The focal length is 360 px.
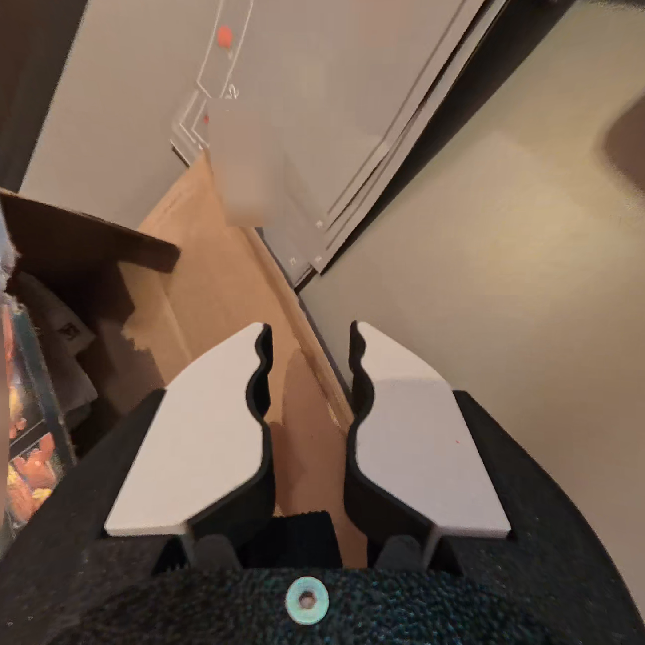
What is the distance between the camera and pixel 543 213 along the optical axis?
0.148m

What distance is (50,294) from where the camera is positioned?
0.756 feet

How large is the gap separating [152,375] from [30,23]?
0.283m

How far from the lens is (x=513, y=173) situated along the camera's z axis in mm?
153

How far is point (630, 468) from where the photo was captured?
13.2 cm

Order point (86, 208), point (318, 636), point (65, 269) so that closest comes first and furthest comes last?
point (318, 636)
point (65, 269)
point (86, 208)

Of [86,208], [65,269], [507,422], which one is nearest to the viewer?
[507,422]

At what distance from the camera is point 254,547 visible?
0.175 m

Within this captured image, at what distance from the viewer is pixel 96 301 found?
24.6cm

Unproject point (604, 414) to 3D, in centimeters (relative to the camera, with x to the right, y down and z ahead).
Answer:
(10.7, 3.6, 13.6)

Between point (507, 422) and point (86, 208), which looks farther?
point (86, 208)

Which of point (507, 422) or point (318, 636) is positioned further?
point (507, 422)

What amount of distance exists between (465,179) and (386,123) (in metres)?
0.040

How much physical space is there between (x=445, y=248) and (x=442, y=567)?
13.0 cm

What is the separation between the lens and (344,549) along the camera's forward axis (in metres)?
0.167

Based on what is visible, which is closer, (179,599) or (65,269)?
(179,599)

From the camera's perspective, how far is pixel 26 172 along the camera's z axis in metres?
0.285

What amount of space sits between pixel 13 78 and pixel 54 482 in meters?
0.322

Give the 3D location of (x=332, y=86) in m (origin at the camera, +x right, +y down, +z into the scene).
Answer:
(0.003, -0.098, 0.163)

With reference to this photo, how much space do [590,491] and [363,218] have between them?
0.148m

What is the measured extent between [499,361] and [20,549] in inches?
6.22

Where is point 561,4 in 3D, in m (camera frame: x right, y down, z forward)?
(0.089, -0.117, 0.150)

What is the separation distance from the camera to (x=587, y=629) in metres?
0.047
